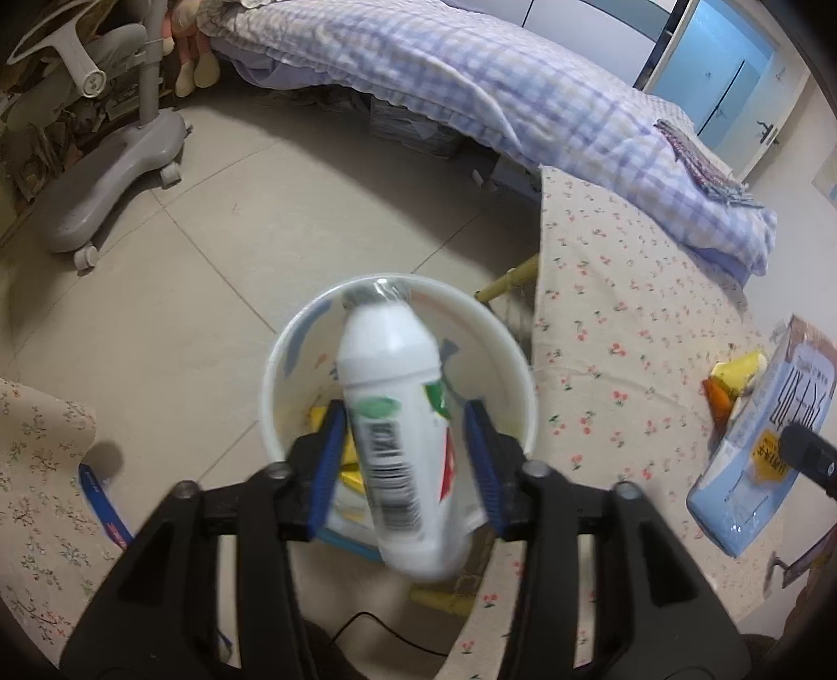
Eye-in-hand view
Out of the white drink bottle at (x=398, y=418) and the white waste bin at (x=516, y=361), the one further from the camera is the white waste bin.
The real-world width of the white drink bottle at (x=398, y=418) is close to 31mm.
